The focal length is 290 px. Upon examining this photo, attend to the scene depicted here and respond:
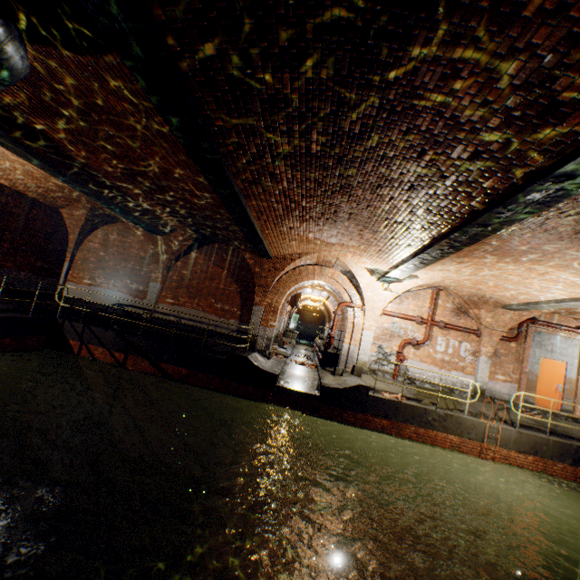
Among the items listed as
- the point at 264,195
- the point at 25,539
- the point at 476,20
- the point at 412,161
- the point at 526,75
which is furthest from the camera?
the point at 25,539

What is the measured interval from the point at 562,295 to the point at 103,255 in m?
18.1

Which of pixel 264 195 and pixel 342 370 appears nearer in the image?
pixel 264 195

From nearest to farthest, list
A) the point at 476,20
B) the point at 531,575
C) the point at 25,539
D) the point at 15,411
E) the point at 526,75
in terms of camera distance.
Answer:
the point at 476,20 < the point at 526,75 < the point at 25,539 < the point at 531,575 < the point at 15,411

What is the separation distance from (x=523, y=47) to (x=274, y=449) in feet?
38.3

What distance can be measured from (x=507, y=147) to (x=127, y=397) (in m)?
12.9

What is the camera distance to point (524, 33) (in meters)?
2.42

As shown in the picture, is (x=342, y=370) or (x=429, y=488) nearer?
(x=429, y=488)

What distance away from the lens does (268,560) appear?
27.9ft

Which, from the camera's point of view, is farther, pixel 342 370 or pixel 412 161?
pixel 342 370

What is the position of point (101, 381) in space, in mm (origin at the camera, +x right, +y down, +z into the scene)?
(-7238, 3489, 11109)

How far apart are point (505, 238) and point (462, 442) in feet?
25.4

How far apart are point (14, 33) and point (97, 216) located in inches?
454

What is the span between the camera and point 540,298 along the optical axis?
953 centimetres

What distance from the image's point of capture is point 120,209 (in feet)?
32.4

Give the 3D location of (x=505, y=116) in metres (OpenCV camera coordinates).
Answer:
(2.35, -1.90, 3.17)

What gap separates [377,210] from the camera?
645 centimetres

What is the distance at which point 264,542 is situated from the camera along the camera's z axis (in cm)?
896

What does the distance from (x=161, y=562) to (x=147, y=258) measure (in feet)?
37.0

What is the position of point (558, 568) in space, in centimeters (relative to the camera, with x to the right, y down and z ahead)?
(882, 914, 952)

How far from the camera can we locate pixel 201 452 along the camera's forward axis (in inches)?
417

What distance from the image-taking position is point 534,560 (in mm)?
9586

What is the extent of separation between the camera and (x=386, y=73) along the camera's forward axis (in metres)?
3.16
